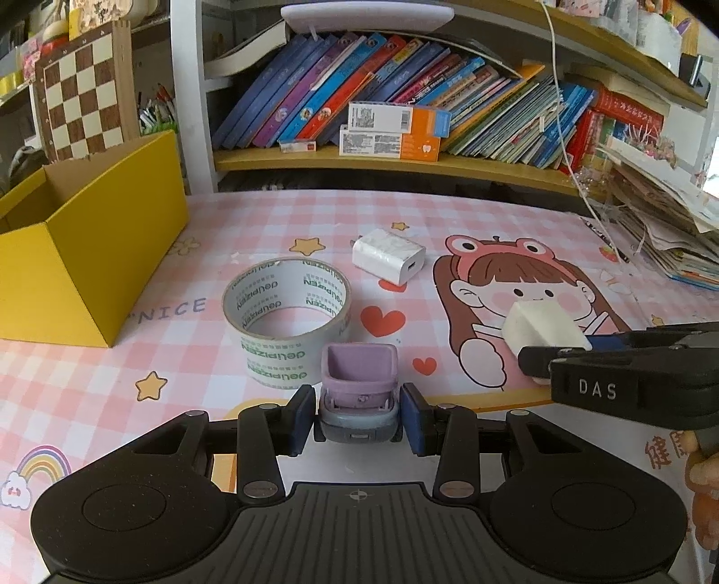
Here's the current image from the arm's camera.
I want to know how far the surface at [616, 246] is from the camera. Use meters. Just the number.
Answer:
0.39
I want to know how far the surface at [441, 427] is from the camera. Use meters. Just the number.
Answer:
0.10
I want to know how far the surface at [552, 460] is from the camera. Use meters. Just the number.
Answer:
0.06
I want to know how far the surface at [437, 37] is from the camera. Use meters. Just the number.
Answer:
0.37
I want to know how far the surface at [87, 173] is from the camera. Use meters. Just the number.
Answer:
0.30
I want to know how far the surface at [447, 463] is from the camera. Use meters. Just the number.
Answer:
0.07
